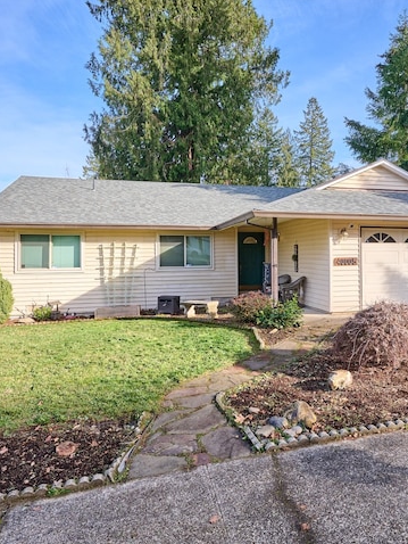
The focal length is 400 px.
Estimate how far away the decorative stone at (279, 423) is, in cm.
342.9
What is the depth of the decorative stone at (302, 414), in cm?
349.0
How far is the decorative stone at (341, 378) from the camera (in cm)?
426.4
